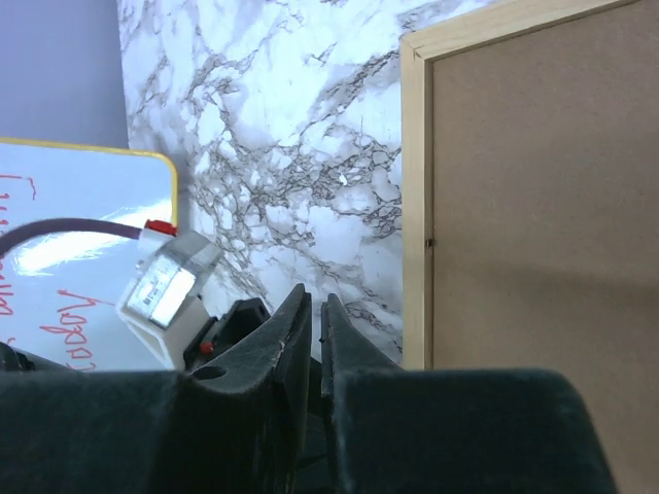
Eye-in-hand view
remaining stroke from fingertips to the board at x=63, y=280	19 centimeters
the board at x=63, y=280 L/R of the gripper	left
